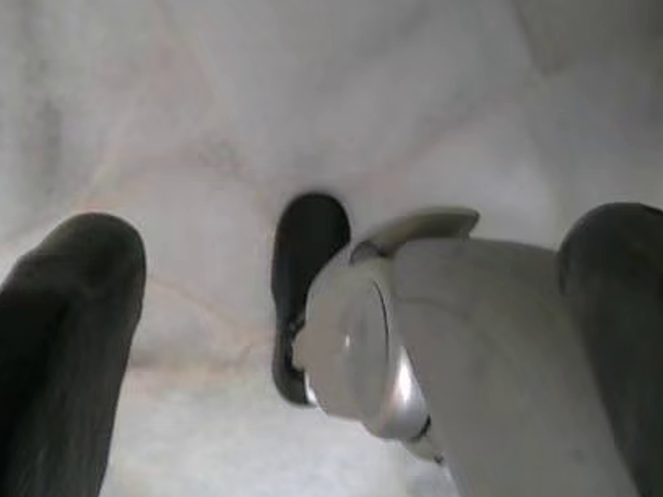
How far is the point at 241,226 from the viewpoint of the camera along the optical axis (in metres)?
0.591

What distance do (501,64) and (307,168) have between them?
7.91 inches

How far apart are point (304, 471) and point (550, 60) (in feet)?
1.479

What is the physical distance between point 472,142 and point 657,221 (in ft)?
1.737

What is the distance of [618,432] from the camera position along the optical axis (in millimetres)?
91

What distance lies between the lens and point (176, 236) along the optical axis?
0.586m

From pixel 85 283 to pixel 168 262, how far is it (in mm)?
527

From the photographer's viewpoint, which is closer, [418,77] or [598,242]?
[598,242]

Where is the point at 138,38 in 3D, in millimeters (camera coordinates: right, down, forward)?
(-167, -182, 550)

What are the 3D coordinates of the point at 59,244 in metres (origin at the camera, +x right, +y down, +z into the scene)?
(-0.036, -0.001, 0.086)

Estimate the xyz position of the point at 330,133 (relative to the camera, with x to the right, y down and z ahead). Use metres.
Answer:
(-0.001, -0.104, 0.587)

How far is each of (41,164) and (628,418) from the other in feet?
1.855

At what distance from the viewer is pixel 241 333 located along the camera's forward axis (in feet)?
1.994

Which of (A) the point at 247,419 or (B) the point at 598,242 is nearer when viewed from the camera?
(B) the point at 598,242

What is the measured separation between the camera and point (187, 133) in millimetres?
570

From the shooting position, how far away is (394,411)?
0.251m

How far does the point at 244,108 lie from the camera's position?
57.2 cm

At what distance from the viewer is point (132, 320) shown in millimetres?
98

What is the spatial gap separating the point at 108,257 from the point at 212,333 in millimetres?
530

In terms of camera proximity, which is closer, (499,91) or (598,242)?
(598,242)

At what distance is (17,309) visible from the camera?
0.225ft
